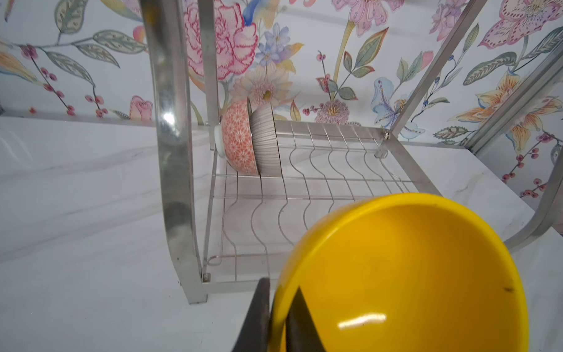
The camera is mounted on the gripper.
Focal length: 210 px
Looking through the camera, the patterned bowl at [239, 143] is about 27.9 cm away.
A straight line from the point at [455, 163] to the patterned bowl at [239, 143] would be 56.5 cm long.
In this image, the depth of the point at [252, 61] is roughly 42.1 cm.
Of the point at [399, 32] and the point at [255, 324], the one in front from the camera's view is the point at [255, 324].
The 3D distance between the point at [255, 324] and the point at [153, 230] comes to 28.3 cm.
